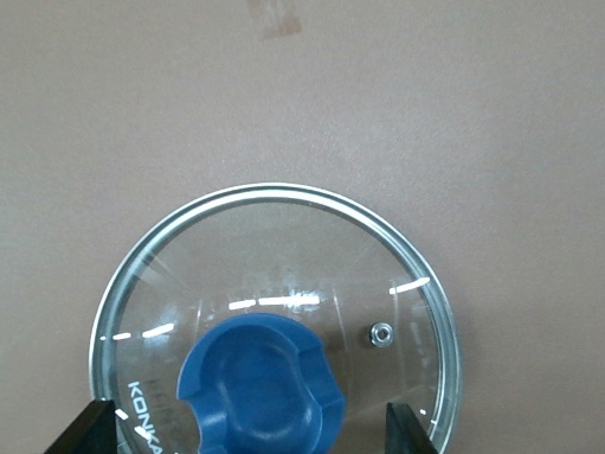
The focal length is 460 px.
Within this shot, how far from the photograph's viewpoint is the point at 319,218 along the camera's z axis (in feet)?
0.718

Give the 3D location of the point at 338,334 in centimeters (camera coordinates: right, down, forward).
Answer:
(1.6, 5.1, 21.5)

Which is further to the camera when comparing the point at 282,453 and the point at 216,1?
the point at 216,1

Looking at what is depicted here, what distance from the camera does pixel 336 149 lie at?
8.70 inches

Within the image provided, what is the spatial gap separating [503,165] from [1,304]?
0.252m

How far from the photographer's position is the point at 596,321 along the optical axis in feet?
0.702

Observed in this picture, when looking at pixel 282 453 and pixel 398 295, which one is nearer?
pixel 282 453

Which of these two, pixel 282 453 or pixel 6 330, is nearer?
pixel 282 453

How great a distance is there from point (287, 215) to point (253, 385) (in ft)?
0.278

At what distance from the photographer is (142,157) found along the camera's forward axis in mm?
222

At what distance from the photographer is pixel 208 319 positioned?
0.710ft

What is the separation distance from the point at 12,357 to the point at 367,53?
22.8cm

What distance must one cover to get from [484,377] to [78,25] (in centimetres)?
26.1

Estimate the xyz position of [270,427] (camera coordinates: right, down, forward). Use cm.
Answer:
(-1.2, 7.2, 16.1)

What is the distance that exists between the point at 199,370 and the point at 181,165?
4.08 inches

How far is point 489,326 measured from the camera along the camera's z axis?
215 millimetres

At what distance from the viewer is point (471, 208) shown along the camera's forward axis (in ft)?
0.716

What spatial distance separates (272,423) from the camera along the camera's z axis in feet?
0.530

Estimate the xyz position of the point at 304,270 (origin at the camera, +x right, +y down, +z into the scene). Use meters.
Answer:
(0.001, 0.021, 0.217)

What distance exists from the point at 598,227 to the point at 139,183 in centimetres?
21.8

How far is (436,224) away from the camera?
0.715ft
